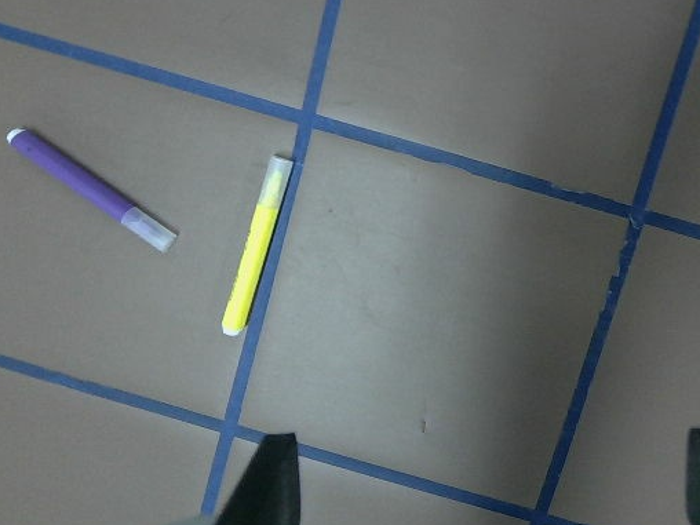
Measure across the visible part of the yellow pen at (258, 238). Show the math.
Actual size ≈ 13.4 cm
Endpoints: (230, 335), (282, 157)
Size in pixels = √((282 − 230)² + (335 − 157)²) = 185 px
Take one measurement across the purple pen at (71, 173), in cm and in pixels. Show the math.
Actual size ≈ 13.6 cm
Endpoints: (10, 131), (170, 243)
Size in pixels = √((170 − 10)² + (243 − 131)²) = 195 px
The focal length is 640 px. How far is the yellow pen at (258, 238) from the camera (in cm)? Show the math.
Distance = focal length × actual size ÷ size in pixels = 640 × 13.4 ÷ 185 = 46.4 cm
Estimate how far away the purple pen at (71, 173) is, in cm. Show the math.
Distance = focal length × actual size ÷ size in pixels = 640 × 13.6 ÷ 195 = 44.6 cm
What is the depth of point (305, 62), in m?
0.443
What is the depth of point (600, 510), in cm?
47.9
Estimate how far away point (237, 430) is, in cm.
48.0
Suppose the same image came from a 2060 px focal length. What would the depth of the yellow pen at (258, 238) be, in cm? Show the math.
Distance = focal length × actual size ÷ size in pixels = 2060 × 13.4 ÷ 185 = 149.2 cm
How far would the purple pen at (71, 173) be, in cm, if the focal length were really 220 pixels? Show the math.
Distance = focal length × actual size ÷ size in pixels = 220 × 13.6 ÷ 195 = 15.3 cm
